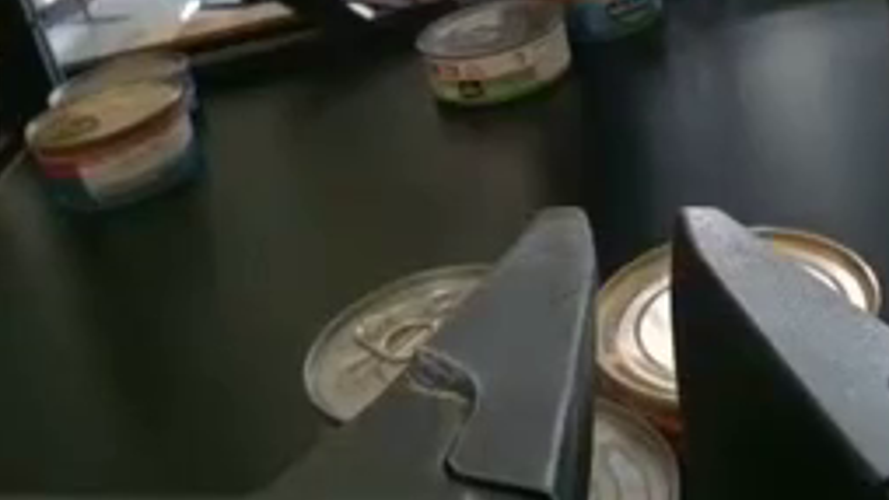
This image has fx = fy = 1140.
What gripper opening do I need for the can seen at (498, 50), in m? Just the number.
0.082
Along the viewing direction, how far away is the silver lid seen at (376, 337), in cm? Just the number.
39.4
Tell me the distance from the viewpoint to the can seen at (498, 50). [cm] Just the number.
64.0
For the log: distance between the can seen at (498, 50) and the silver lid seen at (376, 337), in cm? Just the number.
27.0
